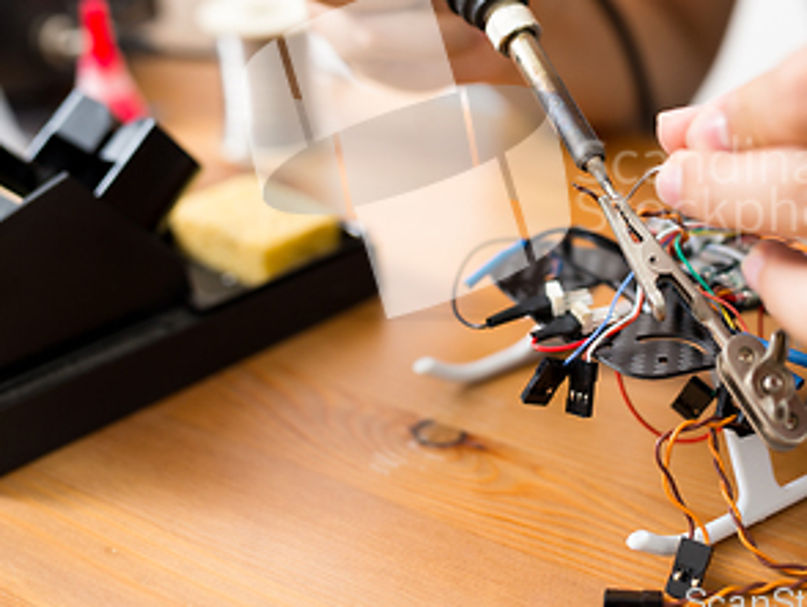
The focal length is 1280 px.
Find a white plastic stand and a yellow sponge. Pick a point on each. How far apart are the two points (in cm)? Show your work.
White plastic stand: pixel (767, 487), depth ≈ 37.7 cm
Yellow sponge: pixel (248, 232), depth ≈ 48.9 cm
Difference in the image plane ≈ 19.4 cm
Depth difference = 48.9 - 37.7 = 11.2 cm
Total distance = sqrt(difference in the image plane^2 + depth difference^2) = sqrt(19.4^2 + 11.2^2) = 22.4 cm
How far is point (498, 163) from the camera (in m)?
0.408
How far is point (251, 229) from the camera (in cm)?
49.1
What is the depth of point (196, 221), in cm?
50.1
